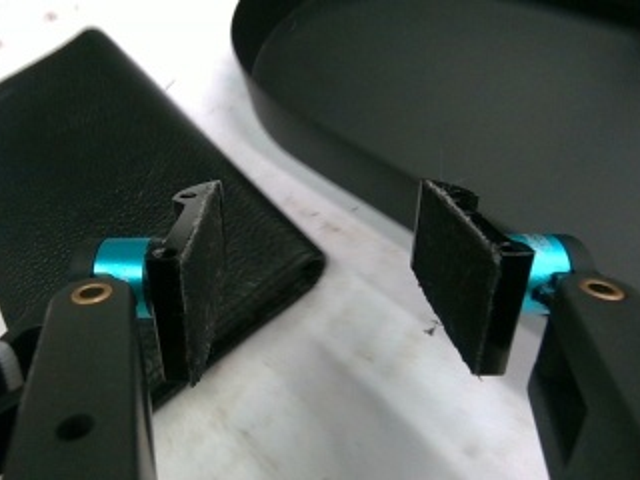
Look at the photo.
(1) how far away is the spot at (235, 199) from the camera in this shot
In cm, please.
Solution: 14cm
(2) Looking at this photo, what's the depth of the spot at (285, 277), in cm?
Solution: 13cm
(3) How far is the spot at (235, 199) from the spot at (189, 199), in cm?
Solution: 5cm
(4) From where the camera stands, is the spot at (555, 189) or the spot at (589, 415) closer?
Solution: The spot at (589, 415)
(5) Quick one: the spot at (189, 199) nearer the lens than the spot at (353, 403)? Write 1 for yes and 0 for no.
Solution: 1
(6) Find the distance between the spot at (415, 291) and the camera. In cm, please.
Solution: 14cm
